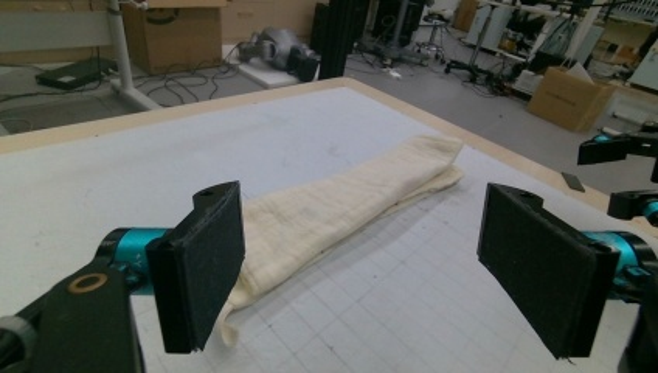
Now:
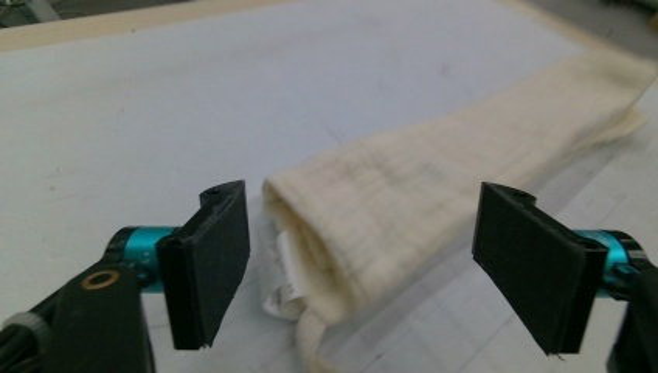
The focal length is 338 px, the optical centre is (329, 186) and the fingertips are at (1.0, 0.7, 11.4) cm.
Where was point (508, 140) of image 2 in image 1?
[361, 190]
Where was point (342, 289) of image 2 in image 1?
[243, 282]
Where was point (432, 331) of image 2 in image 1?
[307, 309]
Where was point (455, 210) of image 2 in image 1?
[321, 233]
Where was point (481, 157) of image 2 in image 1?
[341, 201]
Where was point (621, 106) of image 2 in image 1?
[441, 165]
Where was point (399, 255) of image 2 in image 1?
[282, 261]
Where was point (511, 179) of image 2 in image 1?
[359, 213]
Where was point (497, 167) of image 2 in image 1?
[350, 206]
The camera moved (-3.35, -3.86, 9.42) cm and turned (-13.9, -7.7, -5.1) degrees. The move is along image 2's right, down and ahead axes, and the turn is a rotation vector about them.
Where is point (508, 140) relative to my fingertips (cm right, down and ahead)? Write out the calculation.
In image 1: (361, 190)
Lens distortion: small
With the camera's turn undone = (361, 190) rotated by (13.9, 7.7, 5.1) degrees = (413, 111)
Parallax in x = 413 - 508 = -95 px
Pixels from centre = 413 - 329 = 84 px
Depth = (focal length * move right - pixels from centre * move ahead) / parallax = (338 * (-3.35) - 84 * 9.42) / (-95) = (-1132.3 - 791.28) / (-95) = -1923.58 / (-95) = 20.2 cm
Right of the camera = (x - centre x) * depth / focal length = (508 - 329) * 20.2 / 338 = 10.7 cm
Down from the camera = (y - centre y) * depth / focal length = (140 - 186) * 20.2 / 338 = -2.7 cm
From the fingertips = (right, down, depth) - fingertips = (10.7, -2.7, 20.2) - (1.0, 0.7, 11.4) = (9.7, -3.4, 8.8) cm
If I closed now, would that point be between the fingertips? no
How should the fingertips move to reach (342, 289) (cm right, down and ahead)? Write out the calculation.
In image 1: (243, 282)
Lens distortion: small
With the camera's turn undone = (243, 282) rotated by (13.9, 7.7, 5.1) degrees = (288, 191)
Parallax in y = 191 - 289 = -98 px
Pixels from centre = 191 - 186 = 5 px
Depth = (focal length * move down - pixels from centre * move ahead) / parallax = (338 * (-3.86) - 5 * 9.42) / (-98) = (-1304.68 - 47.1) / (-98) = -1351.78 / (-98) = 13.8 cm
Right of the camera = (x - centre x) * depth / focal length = (342 - 329) * 13.8 / 338 = 0.5 cm
Down from the camera = (y - centre y) * depth / focal length = (289 - 186) * 13.8 / 338 = 4.2 cm
From the fingertips = (right, down, depth) - fingertips = (0.5, 4.2, 13.8) - (1.0, 0.7, 11.4) = (-0.5, 3.5, 2.4) cm
If I closed now, would that point be between the fingertips? no
